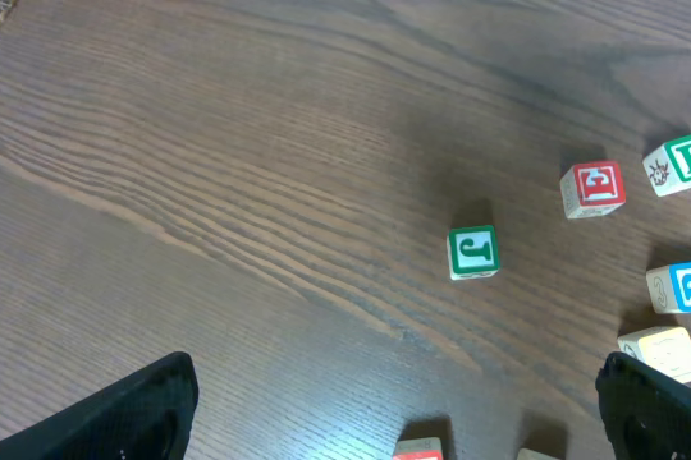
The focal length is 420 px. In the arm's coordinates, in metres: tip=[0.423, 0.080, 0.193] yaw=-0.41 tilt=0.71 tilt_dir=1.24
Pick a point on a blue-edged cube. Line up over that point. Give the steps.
Blue-edged cube: at (687, 285)
Where the gripper would land: (410, 351)
Error right in the image: about 0.172 m
Error up in the image: about 0.042 m
Image right, in the arm's axes = (cos(yaw), sin(yaw)) = (cos(-0.41), sin(-0.41)) = (0.917, -0.399)
Image up, in the arm's axes = (-sin(yaw), cos(yaw)) = (0.399, 0.917)
Move = error right * image right + error up * image up = 0.172 * (0.917, -0.399) + 0.042 * (0.399, 0.917) = (0.174, -0.030) m
Target = tip + move = (0.423, 0.080) + (0.174, -0.030) = (0.597, 0.050) m
Distance to move = sqrt(0.174^2 + (-0.030)^2) = 0.177 m
Lined up before moving (within 0.02 m)? 0.177 >= 0.02, so no
